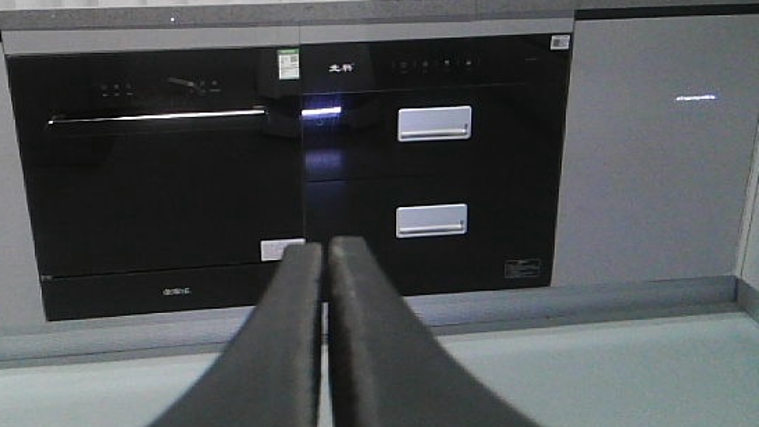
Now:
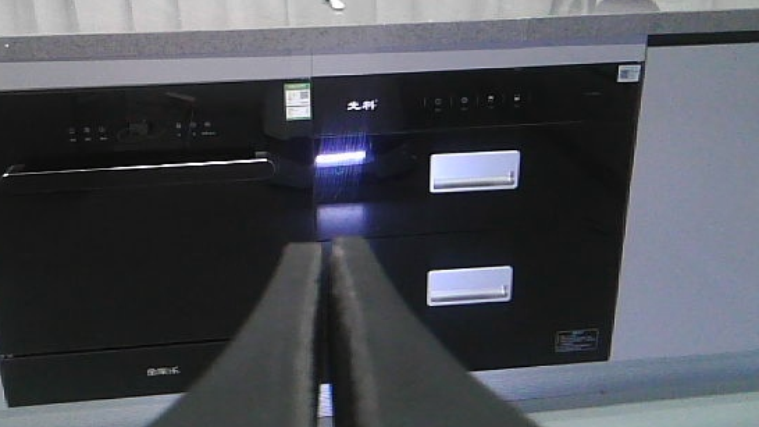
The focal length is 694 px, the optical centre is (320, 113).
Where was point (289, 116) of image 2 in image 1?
[281, 76]
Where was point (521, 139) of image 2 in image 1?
[473, 97]
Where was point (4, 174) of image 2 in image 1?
[49, 122]
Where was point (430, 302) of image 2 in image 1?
[398, 234]
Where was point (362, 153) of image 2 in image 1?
[339, 108]
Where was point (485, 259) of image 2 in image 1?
[444, 198]
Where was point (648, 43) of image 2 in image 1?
[575, 17]
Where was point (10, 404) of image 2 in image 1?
[48, 319]
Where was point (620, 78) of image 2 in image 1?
[553, 46]
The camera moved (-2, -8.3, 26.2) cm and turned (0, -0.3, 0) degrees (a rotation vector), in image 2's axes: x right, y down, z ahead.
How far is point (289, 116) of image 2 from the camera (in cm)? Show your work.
Match in image 1: (281, 76)
Lens distortion: small
With the camera's turn undone = (281, 76) rotated by (0, 0.3, 0) degrees = (285, 76)
Shift in y = 76 - 116 = -40 px
Pixels from centre = 76 - 113 = -37 px
Depth = (focal length · move down - pixels from centre · move ahead) / shift = (694 · (-8.3) - (-37) · 26.2) / (-40) = (-5760.2 - (-969.4)) / (-40) = -4790.8 / (-40) = 119.8 cm
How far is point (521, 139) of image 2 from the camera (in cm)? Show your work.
Match in image 1: (473, 97)
Lens distortion: small
With the camera's turn undone = (473, 97) rotated by (0, 0.3, 0) degrees = (477, 97)
Shift in x = 477 - 521 = -44 px
Pixels from centre = 477 - 320 = 157 px
Depth = (focal length · move right - pixels from centre · move ahead) / shift = (694 · (-2) - 157 · 26.2) / (-44) = (-1388 - 4113.4) / (-44) = -5501.4 / (-44) = 125.0 cm
